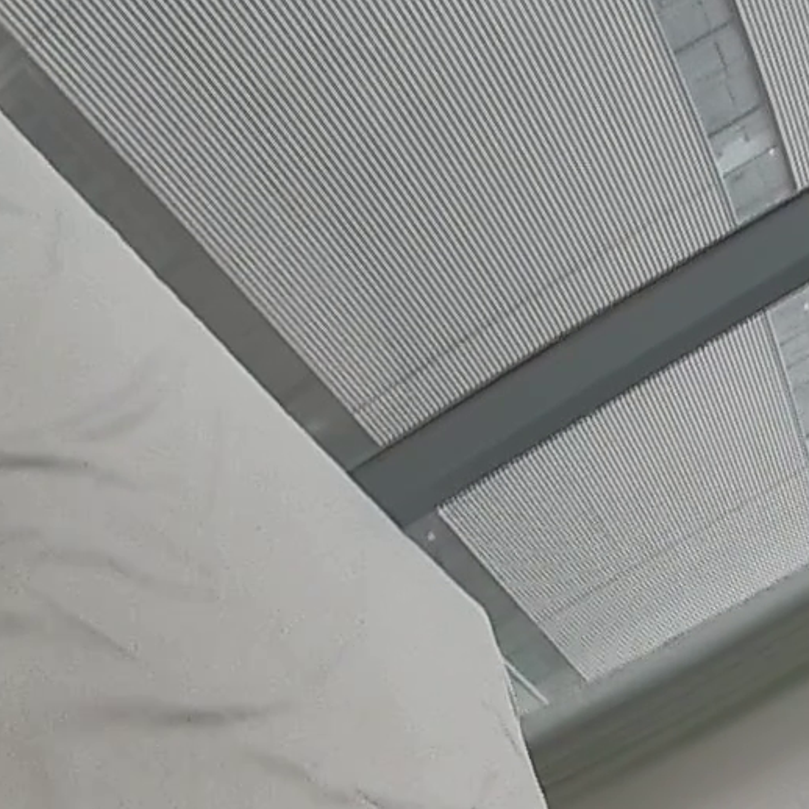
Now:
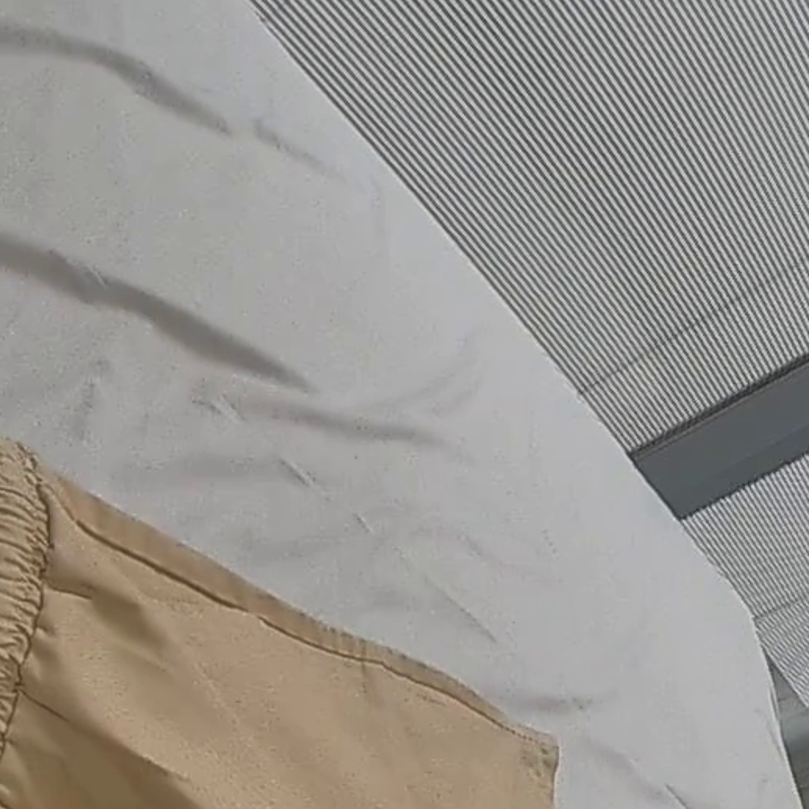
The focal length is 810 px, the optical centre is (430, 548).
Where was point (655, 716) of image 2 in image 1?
[346, 721]
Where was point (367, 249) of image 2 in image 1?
[34, 279]
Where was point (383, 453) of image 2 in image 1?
[14, 482]
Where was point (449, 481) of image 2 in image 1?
[95, 505]
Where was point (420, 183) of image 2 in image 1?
[123, 208]
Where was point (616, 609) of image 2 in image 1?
[303, 620]
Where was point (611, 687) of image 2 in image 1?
[288, 696]
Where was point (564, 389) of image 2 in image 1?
[268, 407]
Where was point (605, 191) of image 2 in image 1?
[307, 210]
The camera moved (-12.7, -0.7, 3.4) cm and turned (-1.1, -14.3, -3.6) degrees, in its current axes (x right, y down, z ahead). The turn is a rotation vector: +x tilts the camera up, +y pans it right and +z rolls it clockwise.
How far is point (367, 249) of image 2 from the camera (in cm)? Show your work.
In image 1: (34, 279)
Lens distortion: too large to triangulate
Estimated depth ≈ 80.6 cm
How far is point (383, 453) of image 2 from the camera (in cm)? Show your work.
In image 1: (14, 482)
Lens distortion: too large to triangulate
Estimated depth ≈ 60.7 cm
